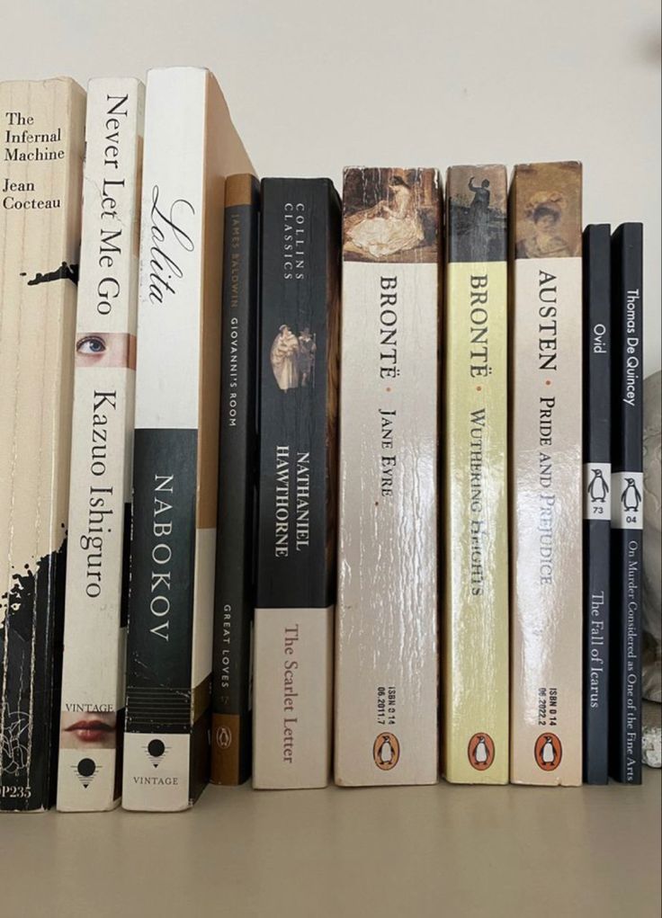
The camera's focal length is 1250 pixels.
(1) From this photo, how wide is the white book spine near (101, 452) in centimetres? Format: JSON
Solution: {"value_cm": 1.5}
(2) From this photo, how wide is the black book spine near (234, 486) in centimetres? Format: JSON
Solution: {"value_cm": 0.9}
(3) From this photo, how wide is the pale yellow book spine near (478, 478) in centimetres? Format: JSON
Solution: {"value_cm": 1.7}
